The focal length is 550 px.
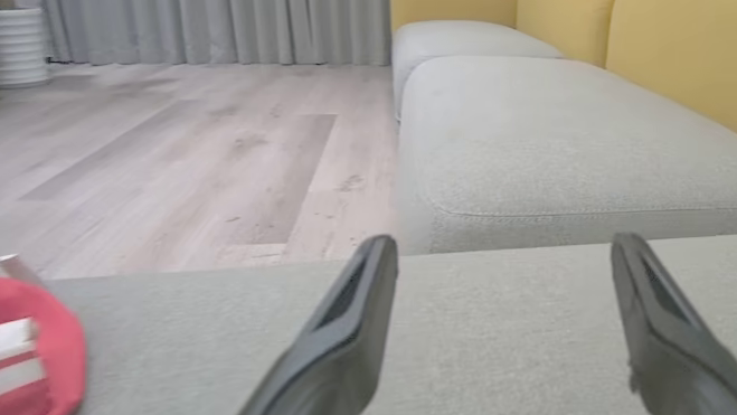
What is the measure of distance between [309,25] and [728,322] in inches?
138.41

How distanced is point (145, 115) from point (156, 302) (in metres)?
2.22

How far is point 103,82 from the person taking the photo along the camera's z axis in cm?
311.0

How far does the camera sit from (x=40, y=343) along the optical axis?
326mm

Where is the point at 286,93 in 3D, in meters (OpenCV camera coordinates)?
(-0.372, -0.545, 2.774)

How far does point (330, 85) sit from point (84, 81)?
124.5cm

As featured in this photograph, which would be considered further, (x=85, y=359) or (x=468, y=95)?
(x=468, y=95)

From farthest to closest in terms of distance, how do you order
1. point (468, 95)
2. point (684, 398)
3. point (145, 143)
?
point (145, 143) → point (468, 95) → point (684, 398)

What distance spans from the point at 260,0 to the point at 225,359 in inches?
137.88

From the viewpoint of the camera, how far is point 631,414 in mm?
228

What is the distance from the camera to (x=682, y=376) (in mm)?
66

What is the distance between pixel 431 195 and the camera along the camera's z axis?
63.3cm

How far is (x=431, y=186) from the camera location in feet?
2.13

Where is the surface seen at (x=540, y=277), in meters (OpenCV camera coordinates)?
(0.117, 0.049, 0.361)

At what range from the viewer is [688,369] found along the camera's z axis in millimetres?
64

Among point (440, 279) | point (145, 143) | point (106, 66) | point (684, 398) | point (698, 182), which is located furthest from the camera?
point (106, 66)

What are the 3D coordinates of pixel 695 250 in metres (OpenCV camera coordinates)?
(0.252, 0.034, 0.383)

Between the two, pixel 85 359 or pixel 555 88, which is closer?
pixel 85 359

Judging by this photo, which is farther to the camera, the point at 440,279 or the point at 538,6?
the point at 538,6

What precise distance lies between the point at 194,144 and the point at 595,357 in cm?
190.7

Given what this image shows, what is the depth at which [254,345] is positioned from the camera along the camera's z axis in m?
0.32

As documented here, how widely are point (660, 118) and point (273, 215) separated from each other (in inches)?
37.66

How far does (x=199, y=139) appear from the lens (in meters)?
2.10
